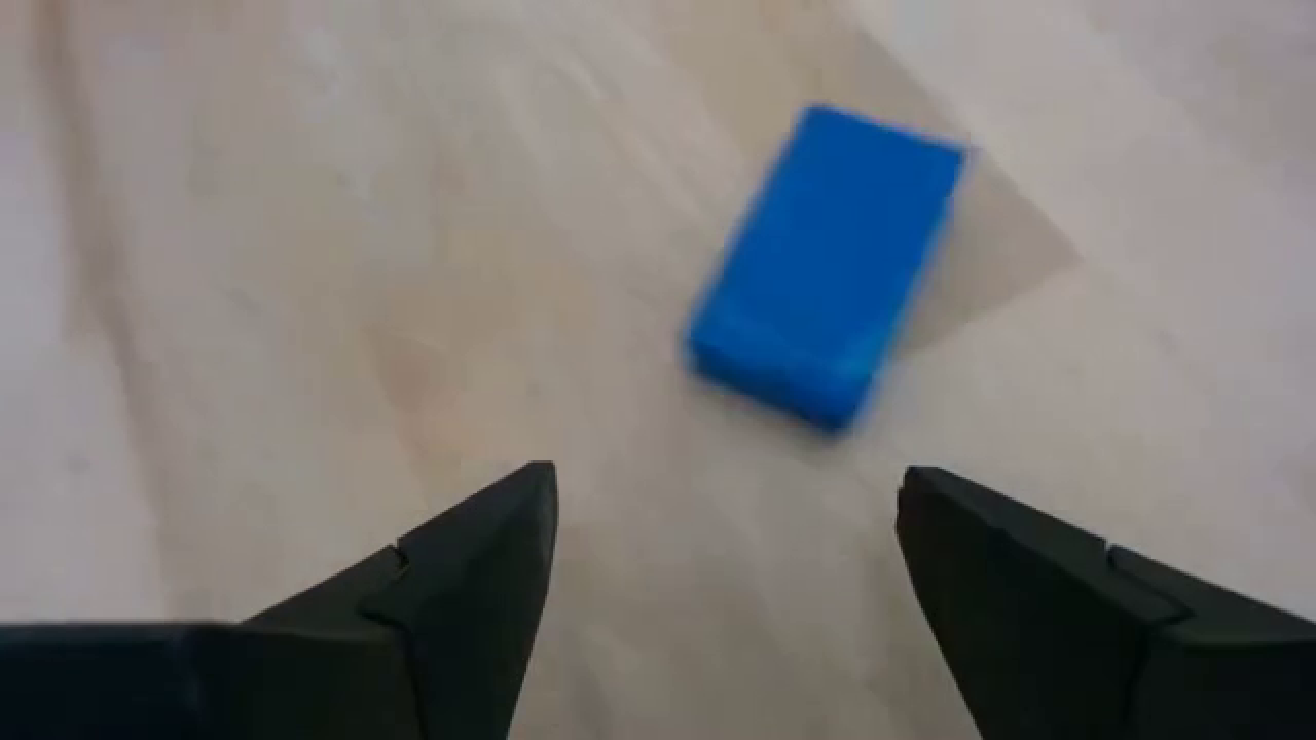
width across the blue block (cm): 3.5
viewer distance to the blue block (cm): 12.5
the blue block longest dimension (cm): 6.3
